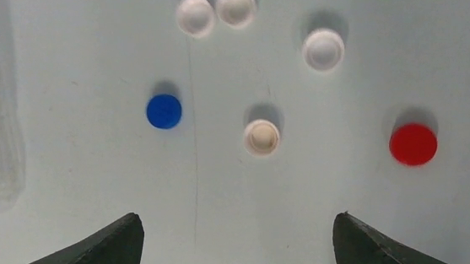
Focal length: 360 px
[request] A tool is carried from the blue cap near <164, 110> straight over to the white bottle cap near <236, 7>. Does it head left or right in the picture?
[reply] Right
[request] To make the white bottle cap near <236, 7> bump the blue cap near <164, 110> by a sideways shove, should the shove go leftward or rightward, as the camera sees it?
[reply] Leftward
